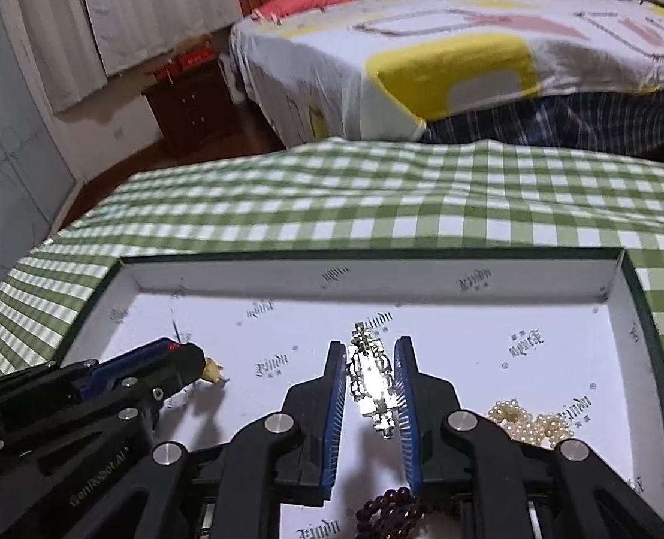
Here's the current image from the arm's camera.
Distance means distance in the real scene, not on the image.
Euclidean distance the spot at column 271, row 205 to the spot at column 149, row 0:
215 cm
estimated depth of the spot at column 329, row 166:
33 cm
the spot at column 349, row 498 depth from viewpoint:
13 cm
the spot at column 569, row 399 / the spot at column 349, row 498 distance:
10 cm
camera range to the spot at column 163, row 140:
213 cm
